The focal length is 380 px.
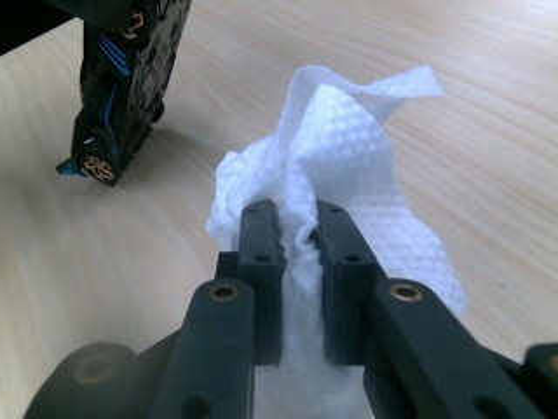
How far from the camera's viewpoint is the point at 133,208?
212 millimetres

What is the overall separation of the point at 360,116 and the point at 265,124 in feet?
0.471

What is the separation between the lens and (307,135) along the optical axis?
9.5cm

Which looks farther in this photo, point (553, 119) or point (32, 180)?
point (32, 180)

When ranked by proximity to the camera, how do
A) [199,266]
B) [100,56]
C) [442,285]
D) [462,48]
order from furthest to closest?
[462,48] > [199,266] > [100,56] > [442,285]

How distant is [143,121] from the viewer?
0.210m

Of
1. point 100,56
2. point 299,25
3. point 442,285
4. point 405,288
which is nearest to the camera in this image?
point 405,288

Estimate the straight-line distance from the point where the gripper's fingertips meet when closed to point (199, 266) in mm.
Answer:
82

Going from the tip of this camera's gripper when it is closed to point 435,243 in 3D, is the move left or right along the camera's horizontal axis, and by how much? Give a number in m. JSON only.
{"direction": "right", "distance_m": 0.042}

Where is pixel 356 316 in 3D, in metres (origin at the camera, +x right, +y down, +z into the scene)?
(0.015, 0.021, 0.075)

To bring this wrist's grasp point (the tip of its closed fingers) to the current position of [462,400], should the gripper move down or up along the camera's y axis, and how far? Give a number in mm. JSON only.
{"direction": "down", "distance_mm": 16}

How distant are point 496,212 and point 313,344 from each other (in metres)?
0.128

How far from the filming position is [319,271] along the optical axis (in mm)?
83

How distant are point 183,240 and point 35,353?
85mm

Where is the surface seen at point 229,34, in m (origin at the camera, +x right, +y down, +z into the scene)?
(-0.041, -0.146, 0.312)

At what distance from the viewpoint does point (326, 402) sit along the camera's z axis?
0.085m

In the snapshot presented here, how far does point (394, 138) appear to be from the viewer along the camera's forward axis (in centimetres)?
20.7

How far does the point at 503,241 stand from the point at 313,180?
0.108 meters

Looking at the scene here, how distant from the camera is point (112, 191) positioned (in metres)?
0.224

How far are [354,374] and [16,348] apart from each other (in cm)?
16.8

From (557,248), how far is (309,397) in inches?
5.05

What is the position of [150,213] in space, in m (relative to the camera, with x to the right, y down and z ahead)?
(-0.071, 0.002, 0.207)

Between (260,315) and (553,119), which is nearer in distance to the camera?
(260,315)

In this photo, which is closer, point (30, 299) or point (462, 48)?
point (30, 299)

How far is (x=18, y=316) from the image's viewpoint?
182 millimetres

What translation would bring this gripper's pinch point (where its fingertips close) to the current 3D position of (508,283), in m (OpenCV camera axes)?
(0.086, 0.022, 0.038)

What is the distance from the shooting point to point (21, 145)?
0.895 feet
